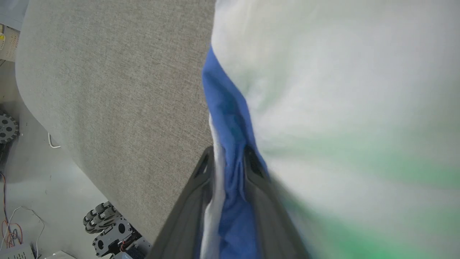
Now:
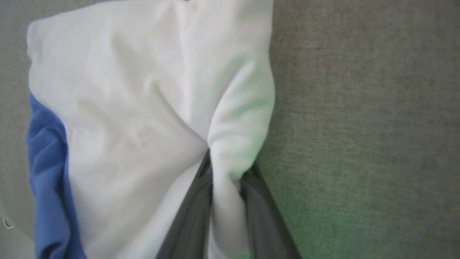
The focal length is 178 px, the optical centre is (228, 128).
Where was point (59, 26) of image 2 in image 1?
out of view
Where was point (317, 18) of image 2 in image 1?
out of view
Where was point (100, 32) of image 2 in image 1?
out of view
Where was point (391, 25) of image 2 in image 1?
out of view
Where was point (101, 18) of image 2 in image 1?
out of view
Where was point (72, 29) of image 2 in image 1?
out of view
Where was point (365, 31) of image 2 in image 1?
out of view
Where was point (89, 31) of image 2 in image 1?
out of view
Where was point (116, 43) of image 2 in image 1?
out of view
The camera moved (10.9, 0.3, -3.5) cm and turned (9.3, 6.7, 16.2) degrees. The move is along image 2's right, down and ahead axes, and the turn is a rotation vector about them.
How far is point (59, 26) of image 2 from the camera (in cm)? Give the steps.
In image 1: out of view, so can't triangulate
Depth ≈ 15.1 cm
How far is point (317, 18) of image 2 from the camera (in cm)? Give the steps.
In image 1: out of view, so can't triangulate
Depth ≈ 8.9 cm
